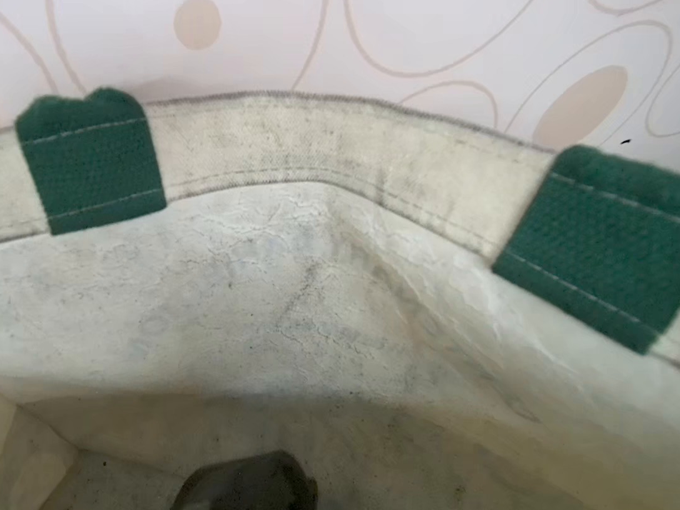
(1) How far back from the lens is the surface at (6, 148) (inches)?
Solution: About 3.9 in from the camera.
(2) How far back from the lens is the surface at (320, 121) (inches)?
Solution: About 4.7 in from the camera.
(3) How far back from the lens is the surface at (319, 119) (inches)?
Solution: About 4.7 in from the camera.
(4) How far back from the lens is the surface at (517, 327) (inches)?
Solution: About 5.3 in from the camera.
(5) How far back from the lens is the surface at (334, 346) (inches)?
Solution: About 7.8 in from the camera.
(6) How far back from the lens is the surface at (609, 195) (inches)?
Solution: About 4.3 in from the camera.
